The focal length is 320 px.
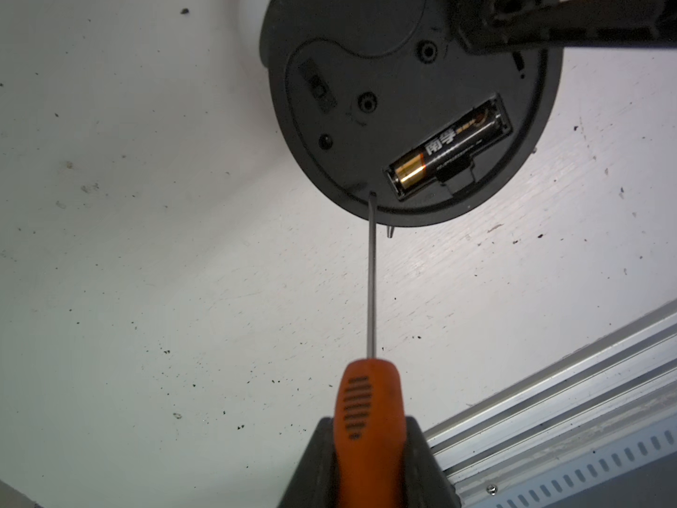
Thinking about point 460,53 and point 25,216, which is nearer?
point 460,53

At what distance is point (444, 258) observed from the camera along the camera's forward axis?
0.207 meters

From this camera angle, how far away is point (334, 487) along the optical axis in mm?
71

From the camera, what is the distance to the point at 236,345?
251 mm

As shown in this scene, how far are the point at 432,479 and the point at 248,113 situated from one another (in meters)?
0.187

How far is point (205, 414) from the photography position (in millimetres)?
282

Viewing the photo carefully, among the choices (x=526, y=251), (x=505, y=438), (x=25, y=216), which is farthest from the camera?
(x=505, y=438)

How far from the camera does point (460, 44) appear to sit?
0.117m

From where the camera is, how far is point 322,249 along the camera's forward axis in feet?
0.705

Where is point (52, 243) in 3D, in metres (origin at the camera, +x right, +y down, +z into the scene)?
(-0.192, -0.007, 0.236)

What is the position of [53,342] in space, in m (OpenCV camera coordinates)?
(-0.217, 0.064, 0.269)

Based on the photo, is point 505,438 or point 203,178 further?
point 505,438

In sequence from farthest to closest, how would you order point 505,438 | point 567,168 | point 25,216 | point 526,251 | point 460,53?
1. point 505,438
2. point 25,216
3. point 526,251
4. point 567,168
5. point 460,53

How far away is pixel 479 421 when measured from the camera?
0.254 meters

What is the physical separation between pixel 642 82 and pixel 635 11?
139mm

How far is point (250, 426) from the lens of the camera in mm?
282

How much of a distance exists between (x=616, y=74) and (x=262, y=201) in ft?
0.705

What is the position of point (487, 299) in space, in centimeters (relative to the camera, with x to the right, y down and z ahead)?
(10.6, 3.0, 21.4)

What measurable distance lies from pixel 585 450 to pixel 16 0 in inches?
18.85

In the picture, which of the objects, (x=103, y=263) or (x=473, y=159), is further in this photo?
(x=103, y=263)

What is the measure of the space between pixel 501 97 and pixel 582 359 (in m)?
0.207

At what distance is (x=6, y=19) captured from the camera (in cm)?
18.8

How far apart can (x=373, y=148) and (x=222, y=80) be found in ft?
0.342
